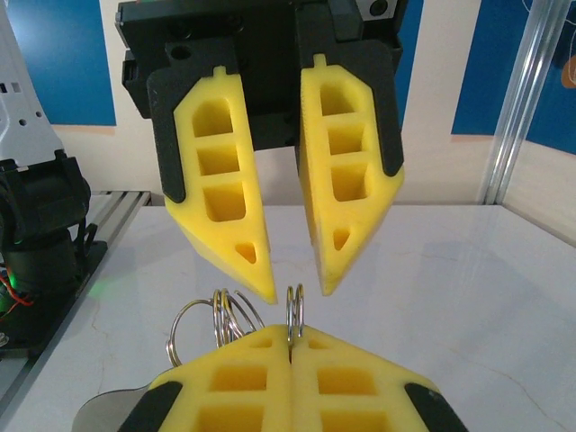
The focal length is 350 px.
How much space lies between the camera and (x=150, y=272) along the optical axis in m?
0.438

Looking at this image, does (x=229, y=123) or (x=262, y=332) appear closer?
(x=262, y=332)

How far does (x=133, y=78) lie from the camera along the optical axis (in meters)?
0.125

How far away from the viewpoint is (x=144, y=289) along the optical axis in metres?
0.407

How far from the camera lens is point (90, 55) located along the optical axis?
57.9 cm

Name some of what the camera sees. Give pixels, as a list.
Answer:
- thin silvery metal keyring (294, 310)

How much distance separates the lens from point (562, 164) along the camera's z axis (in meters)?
0.627

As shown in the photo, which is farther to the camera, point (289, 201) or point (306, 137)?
point (289, 201)

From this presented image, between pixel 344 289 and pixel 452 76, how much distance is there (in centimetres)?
49.7

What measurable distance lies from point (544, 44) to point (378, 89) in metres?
0.758

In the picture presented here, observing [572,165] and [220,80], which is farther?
[572,165]

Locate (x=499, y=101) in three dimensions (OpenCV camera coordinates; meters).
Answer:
(0.430, -0.231, 0.704)

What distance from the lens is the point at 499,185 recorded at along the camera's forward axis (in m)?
0.761

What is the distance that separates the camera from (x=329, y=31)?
4.06 inches

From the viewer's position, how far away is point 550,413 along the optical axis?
285mm

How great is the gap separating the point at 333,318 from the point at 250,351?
32.1 centimetres

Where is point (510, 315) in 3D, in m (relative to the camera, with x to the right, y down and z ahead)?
(0.255, 0.113, 0.398)

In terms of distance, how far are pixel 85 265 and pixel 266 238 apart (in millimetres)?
416
